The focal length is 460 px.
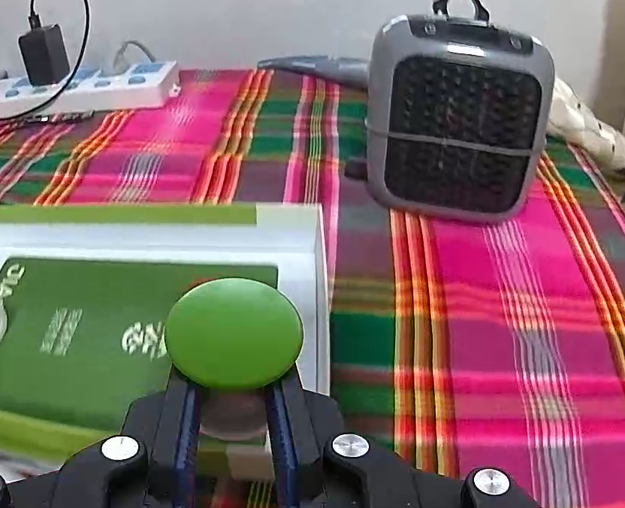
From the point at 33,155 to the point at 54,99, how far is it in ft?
0.29

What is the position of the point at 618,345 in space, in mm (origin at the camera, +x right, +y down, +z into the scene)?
(193, 56, 237)

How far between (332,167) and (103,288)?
196 millimetres

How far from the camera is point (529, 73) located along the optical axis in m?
0.23

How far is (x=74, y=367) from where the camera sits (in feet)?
0.69

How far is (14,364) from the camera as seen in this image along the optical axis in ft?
0.68

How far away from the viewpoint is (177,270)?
0.876ft

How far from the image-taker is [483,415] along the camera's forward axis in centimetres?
20.7

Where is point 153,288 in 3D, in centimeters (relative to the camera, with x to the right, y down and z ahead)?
(-9.1, 2.1, 25.5)

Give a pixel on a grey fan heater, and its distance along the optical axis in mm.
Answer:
[455,114], 257 mm

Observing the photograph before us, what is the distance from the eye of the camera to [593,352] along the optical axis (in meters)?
0.23

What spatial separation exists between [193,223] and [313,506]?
0.714 ft

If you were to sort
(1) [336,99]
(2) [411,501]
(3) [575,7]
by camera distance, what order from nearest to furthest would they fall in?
(2) [411,501] < (1) [336,99] < (3) [575,7]

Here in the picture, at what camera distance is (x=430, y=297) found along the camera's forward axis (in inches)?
10.25

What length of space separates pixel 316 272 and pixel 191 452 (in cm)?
19.4

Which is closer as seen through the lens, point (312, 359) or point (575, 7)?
point (312, 359)

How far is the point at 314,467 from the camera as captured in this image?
0.245ft

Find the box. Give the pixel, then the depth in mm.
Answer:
(149, 219), 264 mm

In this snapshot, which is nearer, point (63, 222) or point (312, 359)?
point (312, 359)
